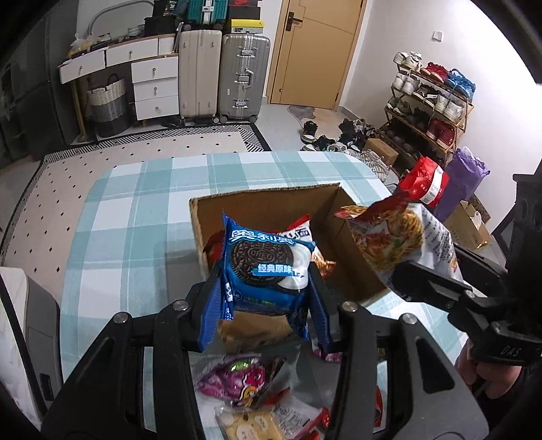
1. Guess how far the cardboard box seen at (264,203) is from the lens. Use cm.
25 centimetres
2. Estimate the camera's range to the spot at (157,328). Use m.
0.06 metres
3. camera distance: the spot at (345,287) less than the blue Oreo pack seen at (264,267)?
Nope
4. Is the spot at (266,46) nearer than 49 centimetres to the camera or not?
Nope
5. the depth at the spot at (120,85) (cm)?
107 centimetres
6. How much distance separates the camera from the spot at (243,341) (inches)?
5 inches
